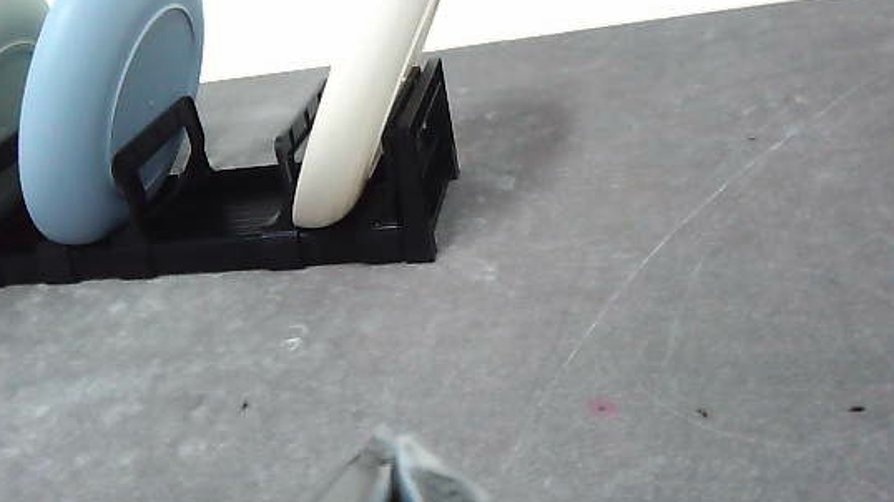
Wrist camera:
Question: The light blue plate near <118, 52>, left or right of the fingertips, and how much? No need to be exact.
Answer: Left 14 centimetres.

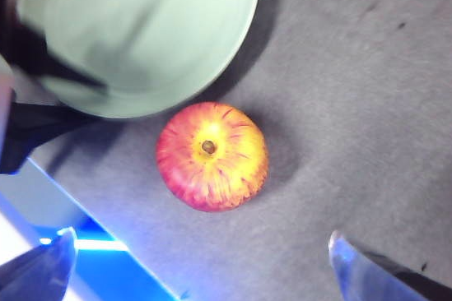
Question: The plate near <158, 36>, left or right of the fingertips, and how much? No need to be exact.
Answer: Left 4 centimetres.

